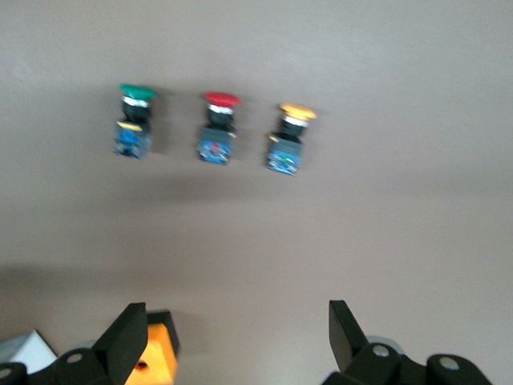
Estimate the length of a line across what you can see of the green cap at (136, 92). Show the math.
Real size ≈ 3.5 cm
Edge pixels: (121, 89), (154, 96)
Size in the image = √((154 - 121)² + (96 - 89)²) = 34 px
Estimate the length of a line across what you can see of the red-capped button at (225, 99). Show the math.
Real size ≈ 3.5 cm
Edge pixels: (206, 97), (238, 102)
Size in the image = √((238 - 206)² + (102 - 97)²) = 32 px
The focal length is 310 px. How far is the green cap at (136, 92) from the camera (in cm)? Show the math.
Depth = focal length × real size / size in the image = 310 × 3.5 / 34 = 31.9 cm
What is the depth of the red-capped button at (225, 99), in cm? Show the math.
Depth = focal length × real size / size in the image = 310 × 3.5 / 32 = 33.9 cm
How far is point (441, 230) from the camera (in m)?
0.437
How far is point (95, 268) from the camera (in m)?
0.441
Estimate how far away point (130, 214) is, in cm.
41.4
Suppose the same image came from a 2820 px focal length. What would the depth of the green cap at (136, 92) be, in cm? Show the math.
Depth = focal length × real size / size in the image = 2820 × 3.5 / 34 = 290.3 cm
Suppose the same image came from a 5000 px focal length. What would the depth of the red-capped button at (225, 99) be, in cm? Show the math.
Depth = focal length × real size / size in the image = 5000 × 3.5 / 32 = 546.9 cm
